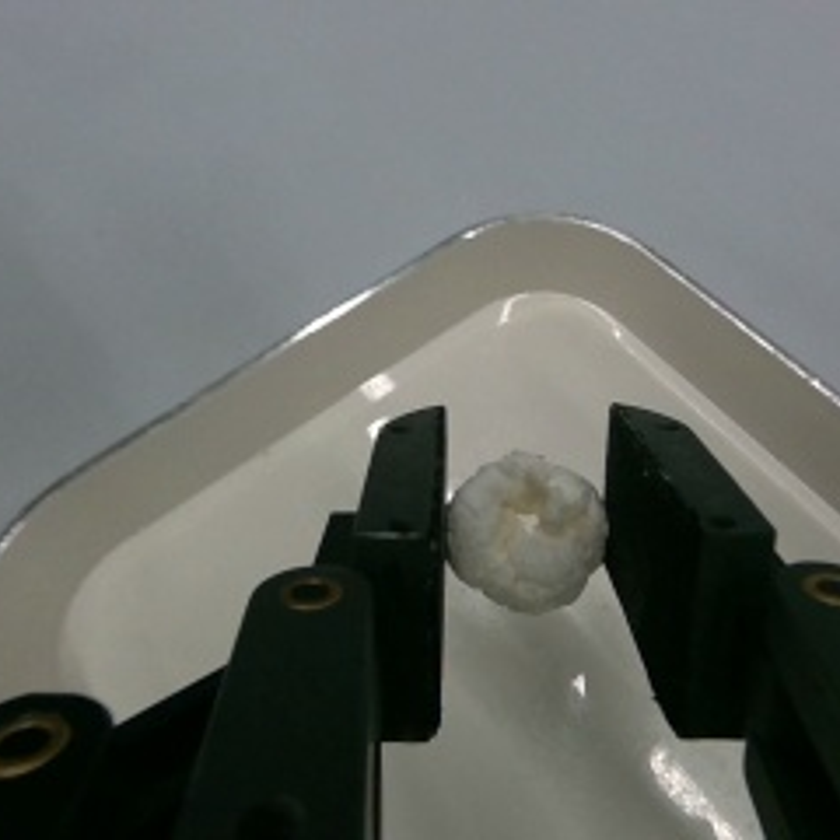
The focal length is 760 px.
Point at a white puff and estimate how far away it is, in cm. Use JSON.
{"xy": [530, 526], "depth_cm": 8.5}
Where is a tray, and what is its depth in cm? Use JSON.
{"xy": [540, 323], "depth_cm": 17.2}
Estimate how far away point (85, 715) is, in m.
0.060
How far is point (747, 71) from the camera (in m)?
0.212
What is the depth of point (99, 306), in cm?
19.2
